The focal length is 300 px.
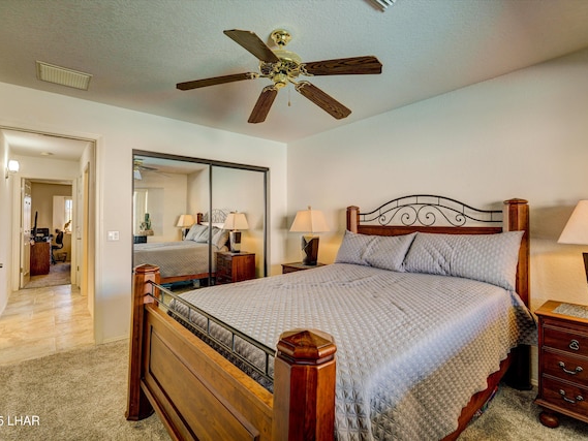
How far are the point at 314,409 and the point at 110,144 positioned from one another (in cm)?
347

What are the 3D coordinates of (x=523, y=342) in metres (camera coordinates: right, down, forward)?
(1.67, 0.88, 2.17)

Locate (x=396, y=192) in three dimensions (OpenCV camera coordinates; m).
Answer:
(1.16, -0.32, 3.41)

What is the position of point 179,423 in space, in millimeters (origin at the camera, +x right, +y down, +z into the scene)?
(-558, 991, 1475)

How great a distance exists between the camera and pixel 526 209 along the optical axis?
7.89 ft

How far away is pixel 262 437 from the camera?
92 centimetres

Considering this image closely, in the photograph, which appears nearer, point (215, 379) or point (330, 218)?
point (215, 379)

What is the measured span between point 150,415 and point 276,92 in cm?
237

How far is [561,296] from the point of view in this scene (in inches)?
90.3

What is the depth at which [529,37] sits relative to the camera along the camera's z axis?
2075mm

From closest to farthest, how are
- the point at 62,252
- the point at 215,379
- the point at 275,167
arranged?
1. the point at 215,379
2. the point at 275,167
3. the point at 62,252

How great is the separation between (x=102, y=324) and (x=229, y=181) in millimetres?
2250

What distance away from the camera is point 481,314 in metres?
1.76

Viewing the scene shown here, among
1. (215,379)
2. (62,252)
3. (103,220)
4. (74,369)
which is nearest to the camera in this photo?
(215,379)

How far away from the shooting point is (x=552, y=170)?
2357 mm

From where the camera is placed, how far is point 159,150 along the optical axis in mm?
3596

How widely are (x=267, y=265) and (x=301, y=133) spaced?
203cm

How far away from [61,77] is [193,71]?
3.82 ft

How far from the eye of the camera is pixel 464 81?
271cm

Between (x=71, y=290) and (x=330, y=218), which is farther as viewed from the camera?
(x=71, y=290)

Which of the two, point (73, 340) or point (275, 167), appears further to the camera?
point (275, 167)

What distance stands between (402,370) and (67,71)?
3222 millimetres

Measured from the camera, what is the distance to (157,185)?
371 centimetres
